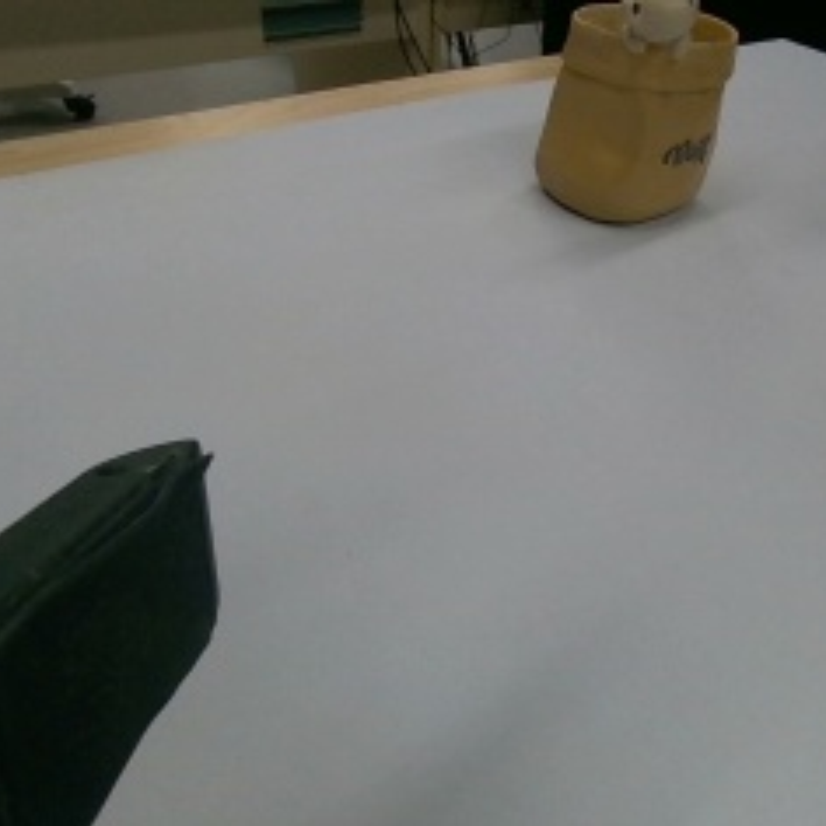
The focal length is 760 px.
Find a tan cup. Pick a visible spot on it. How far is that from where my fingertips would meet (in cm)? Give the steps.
Where the fingertips would meet: at (562, 470), depth ≈ 11.4 cm
Tan cup: at (635, 103), depth ≈ 31.4 cm
Ahead = object depth - fingertip depth = 31.4 - 11.4 = 20.0 cm
Right of the fingertips ≈ 4.7 cm
Down from the fingertips ≈ -13.9 cm
Distance = √(ahead² + right² + down²) = √(20.0² + 4.7² + (-13.9)²) = 24.8 cm
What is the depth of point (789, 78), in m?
0.567
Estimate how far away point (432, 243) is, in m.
0.322
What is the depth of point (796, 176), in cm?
41.5
